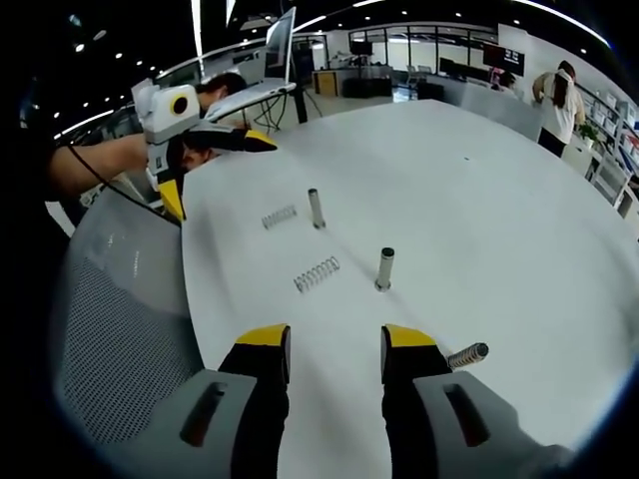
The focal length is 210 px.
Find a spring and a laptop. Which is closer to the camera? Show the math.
Spring: at (316, 274), depth: about 23.4 cm
Laptop: at (276, 84), depth: about 49.3 cm
Comparison: 23.4 < 49.3
Answer: spring
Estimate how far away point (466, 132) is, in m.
0.518
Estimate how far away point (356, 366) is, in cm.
16.0
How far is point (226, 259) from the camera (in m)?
0.266
